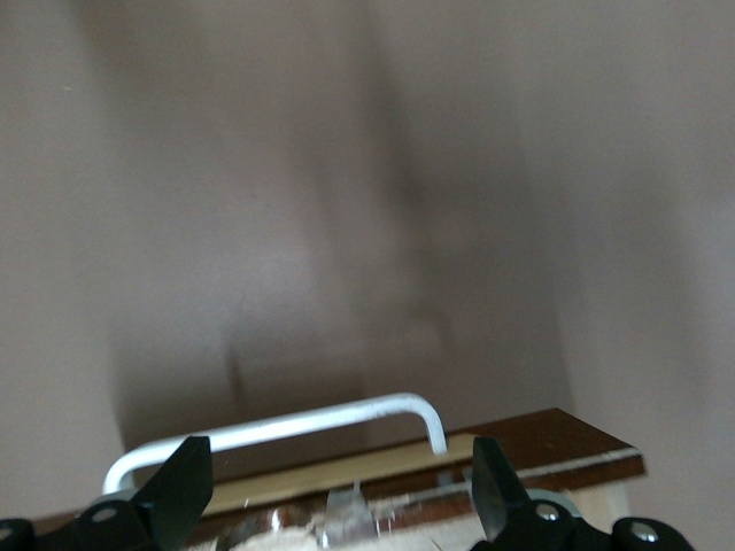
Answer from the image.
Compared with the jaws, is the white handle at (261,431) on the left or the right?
left
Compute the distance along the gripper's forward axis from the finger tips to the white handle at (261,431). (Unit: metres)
0.074
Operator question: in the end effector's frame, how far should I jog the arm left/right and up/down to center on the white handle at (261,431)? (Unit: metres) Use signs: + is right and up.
(-0.049, -0.026)
